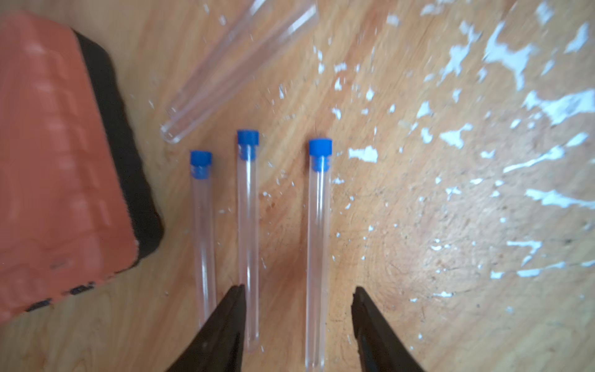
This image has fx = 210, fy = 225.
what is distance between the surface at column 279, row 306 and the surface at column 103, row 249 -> 125 mm.
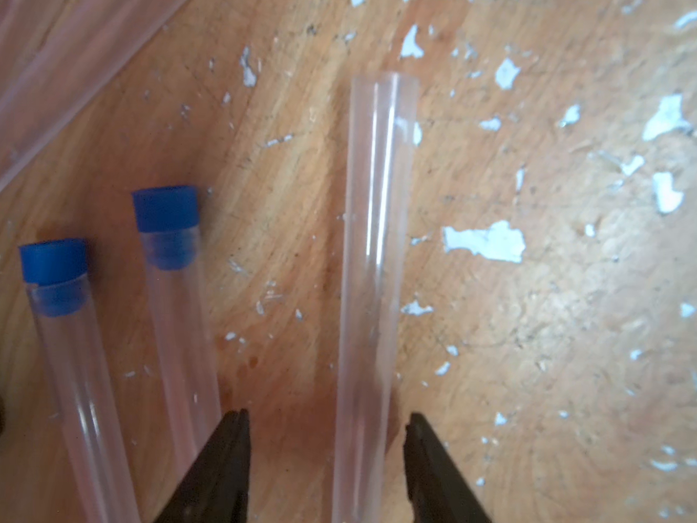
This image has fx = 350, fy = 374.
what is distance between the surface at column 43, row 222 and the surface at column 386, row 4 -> 121 mm.
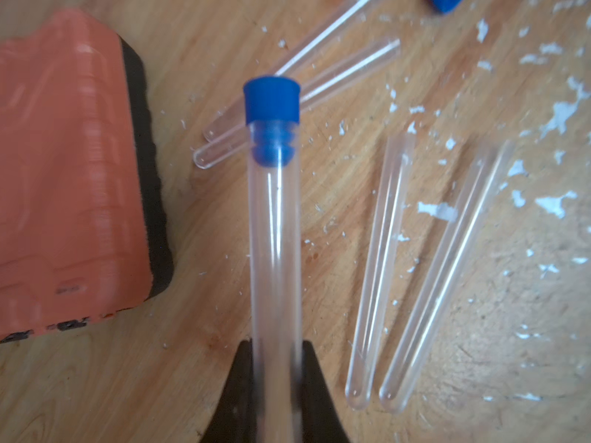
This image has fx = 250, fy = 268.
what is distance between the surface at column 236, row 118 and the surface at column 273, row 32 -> 65 mm.
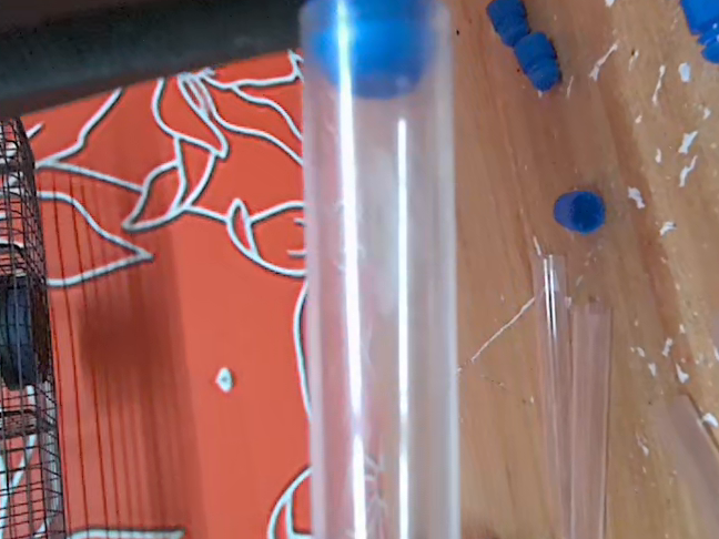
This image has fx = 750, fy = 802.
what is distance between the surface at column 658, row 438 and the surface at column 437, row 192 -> 240 mm.
